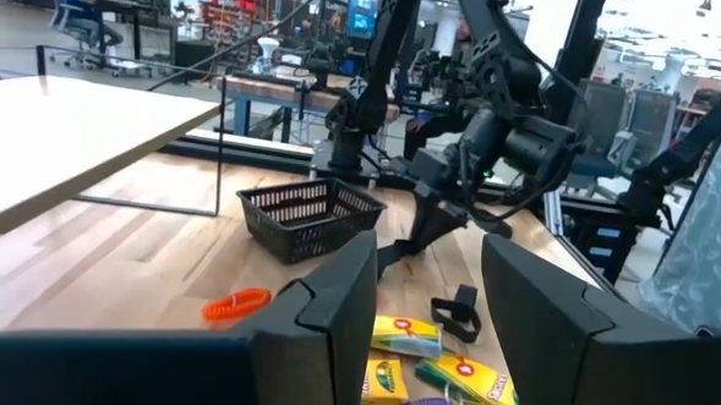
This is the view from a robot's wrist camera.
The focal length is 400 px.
If the gripper moves 330 millimetres in the direction it points, is it still short of the yellow Crayola packet at <485, 386>, or not? Write 1 for yes and 0 for no. -> 0
If I want the fingers aimed exactly at the yellow Crayola packet at <485, 386>, how do I shift them without going forward? Give it in millimeters. Digits only. Use signs: + is right and down. -> +62, +202
